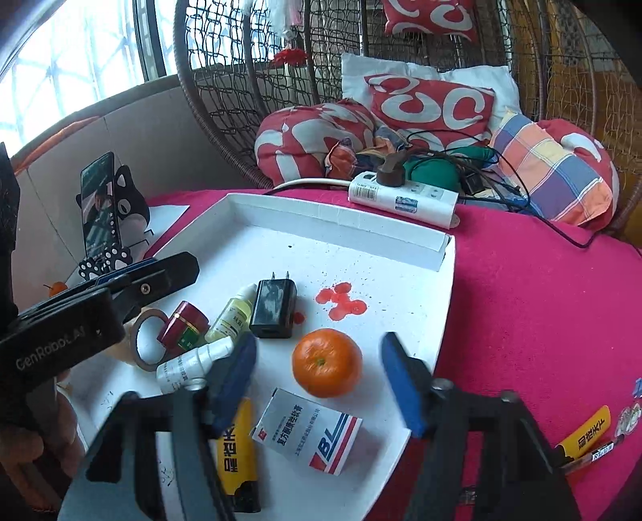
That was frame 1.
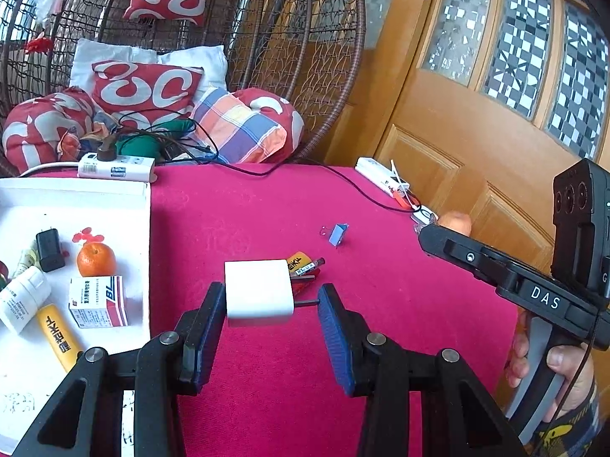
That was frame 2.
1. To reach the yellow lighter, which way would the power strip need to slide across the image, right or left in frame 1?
left
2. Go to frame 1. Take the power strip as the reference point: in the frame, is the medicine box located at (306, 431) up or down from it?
down
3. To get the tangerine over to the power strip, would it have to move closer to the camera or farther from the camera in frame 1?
farther
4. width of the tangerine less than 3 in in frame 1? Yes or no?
yes
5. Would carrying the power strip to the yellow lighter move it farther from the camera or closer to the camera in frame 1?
closer
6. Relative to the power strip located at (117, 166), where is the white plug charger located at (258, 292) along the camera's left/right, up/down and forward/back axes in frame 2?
right 9.0 in, down 5.1 in, back 8.8 in
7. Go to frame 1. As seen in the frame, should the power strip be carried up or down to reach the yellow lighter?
down
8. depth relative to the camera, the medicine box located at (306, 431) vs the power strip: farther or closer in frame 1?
closer
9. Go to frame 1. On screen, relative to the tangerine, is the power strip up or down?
up
